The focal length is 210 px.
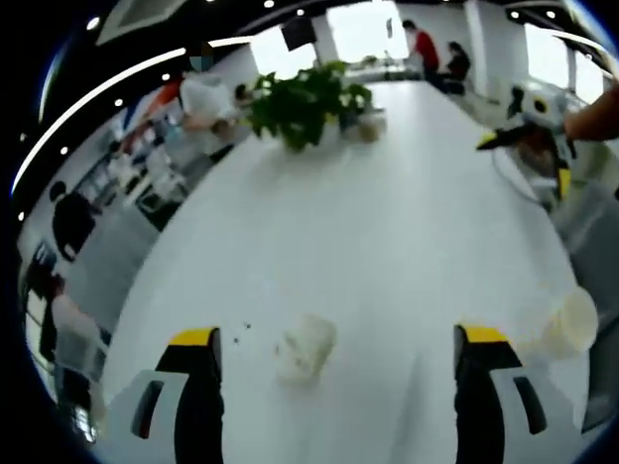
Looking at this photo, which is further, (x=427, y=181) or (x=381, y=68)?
(x=381, y=68)

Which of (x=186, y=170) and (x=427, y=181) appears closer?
(x=427, y=181)

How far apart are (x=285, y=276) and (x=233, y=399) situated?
23.3 cm

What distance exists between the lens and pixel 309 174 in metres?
0.575

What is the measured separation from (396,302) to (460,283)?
0.340 ft

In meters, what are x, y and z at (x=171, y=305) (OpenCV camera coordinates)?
(-0.344, 0.174, 0.413)

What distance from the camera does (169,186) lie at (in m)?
1.994

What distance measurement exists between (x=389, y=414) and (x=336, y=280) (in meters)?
0.217

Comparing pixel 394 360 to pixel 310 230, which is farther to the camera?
pixel 310 230

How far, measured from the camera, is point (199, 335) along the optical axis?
3.57 inches

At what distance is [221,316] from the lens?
0.347 metres

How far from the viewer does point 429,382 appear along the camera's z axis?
176 mm

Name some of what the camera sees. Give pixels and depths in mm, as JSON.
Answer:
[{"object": "white table", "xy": [390, 223], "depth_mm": 365}, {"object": "potted green plant", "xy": [301, 99], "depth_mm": 443}, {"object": "crumpled white paper cup", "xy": [306, 347], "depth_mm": 228}]

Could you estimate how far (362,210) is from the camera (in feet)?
1.347

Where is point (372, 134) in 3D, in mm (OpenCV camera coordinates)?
(191, -309, 594)

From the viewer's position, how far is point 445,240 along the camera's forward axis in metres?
0.300

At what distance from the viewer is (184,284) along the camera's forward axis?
17.60 inches

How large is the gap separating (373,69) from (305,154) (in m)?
2.924
